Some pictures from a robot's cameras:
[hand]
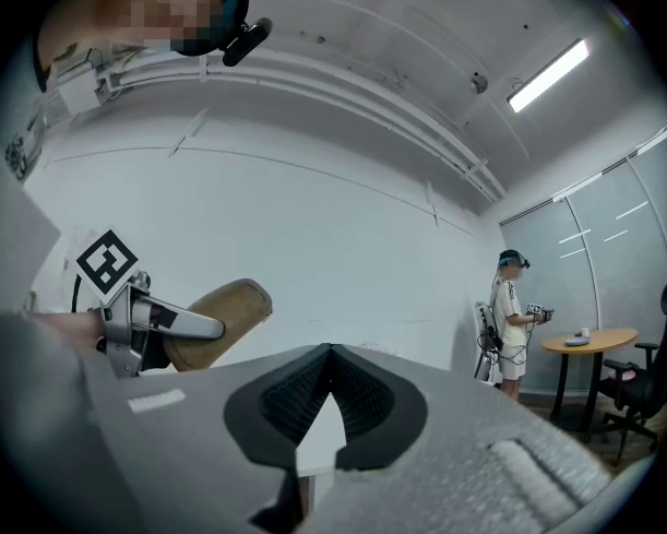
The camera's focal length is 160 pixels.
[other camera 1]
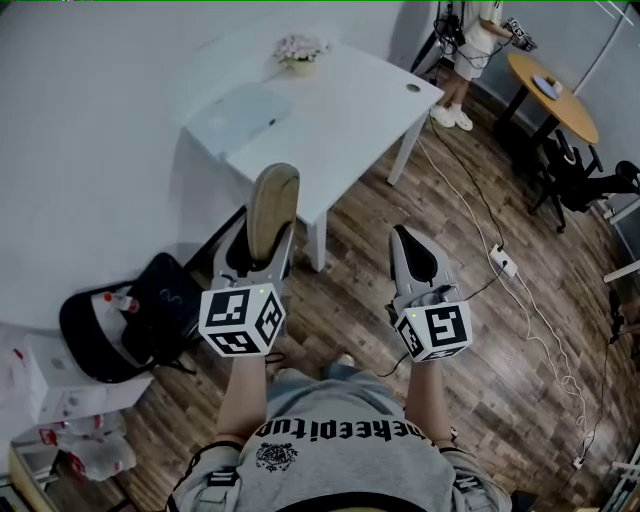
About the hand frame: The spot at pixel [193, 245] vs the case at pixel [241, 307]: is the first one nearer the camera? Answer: no
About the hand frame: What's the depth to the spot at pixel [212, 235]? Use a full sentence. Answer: The camera sees the spot at pixel [212, 235] at a depth of 80.5 centimetres.
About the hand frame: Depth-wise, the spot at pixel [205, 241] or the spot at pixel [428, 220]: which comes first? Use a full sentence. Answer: In the comparison between the spot at pixel [205, 241] and the spot at pixel [428, 220], the closer to the camera is the spot at pixel [205, 241].
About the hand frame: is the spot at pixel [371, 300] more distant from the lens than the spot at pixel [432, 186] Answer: no
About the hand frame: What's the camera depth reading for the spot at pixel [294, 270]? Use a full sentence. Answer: Looking through the camera, the spot at pixel [294, 270] is about 91.7 centimetres away.
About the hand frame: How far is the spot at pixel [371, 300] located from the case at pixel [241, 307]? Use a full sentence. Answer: The case at pixel [241, 307] lies at a distance from the spot at pixel [371, 300] of about 91.1 centimetres.
